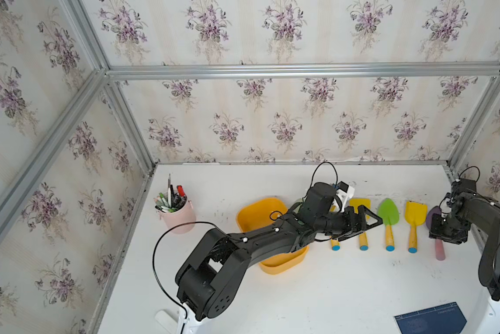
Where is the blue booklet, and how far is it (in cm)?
(420, 331), 83.5 cm
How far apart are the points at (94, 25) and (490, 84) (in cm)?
118.3
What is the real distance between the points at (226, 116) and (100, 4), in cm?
45.1
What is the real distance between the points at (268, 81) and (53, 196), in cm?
67.2
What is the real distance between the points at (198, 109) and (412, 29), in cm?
70.9
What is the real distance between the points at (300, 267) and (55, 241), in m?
0.637
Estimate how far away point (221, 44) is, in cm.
93.5
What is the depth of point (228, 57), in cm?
95.9
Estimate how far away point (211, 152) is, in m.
1.230
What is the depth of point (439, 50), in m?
0.957
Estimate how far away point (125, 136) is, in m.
1.115
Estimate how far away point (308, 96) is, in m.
1.070
